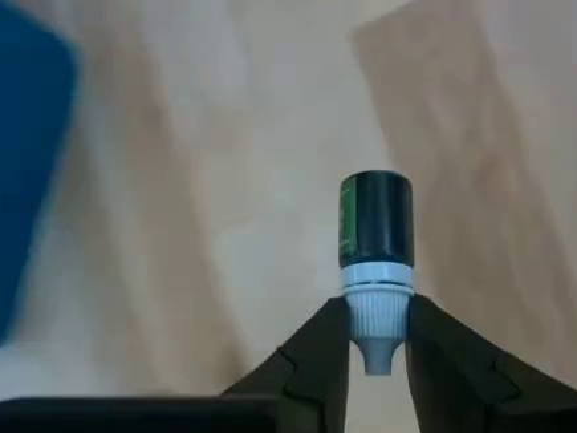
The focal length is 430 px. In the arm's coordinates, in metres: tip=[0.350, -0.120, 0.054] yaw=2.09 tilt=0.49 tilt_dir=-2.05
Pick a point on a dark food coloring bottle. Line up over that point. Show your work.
Dark food coloring bottle: pixel (376, 246)
Spot straight below the gripper: (380, 317)
Error right in the picture ≈ 0.001 m
Error up in the picture ≈ 0.018 m
Picture right, in the arm's axes = (cos(yaw), sin(yaw)) = (cos(2.09), sin(2.09)) = (-0.496, 0.868)
Picture up, in the arm's axes = (-sin(yaw), cos(yaw)) = (-0.868, -0.496)
Move = error right * picture right + error up * picture up = 0.001 * (-0.496, 0.868) + 0.018 * (-0.868, -0.496) = (-0.016, -0.008) m
Target = tip + move = (0.350, -0.120) + (-0.016, -0.008) = (0.334, -0.128) m
Length of the move = sqrt((-0.016)^2 + (-0.008)^2) = 0.018 m
Lined up before the move (within 0.02 m)? 0.018 < 0.02, so yes
